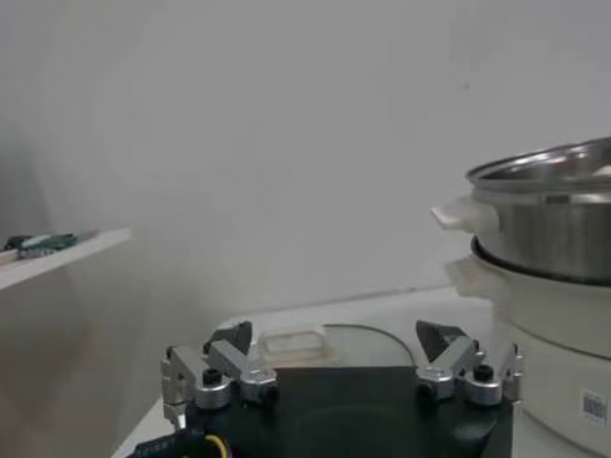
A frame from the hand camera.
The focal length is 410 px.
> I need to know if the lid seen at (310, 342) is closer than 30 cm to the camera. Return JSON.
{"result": false}
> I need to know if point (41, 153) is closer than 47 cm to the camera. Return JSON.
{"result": false}
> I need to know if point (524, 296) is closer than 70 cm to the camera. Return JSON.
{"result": true}
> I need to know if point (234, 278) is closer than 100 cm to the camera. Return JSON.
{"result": true}
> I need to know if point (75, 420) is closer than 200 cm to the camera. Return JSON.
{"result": true}
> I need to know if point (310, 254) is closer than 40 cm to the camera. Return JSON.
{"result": false}
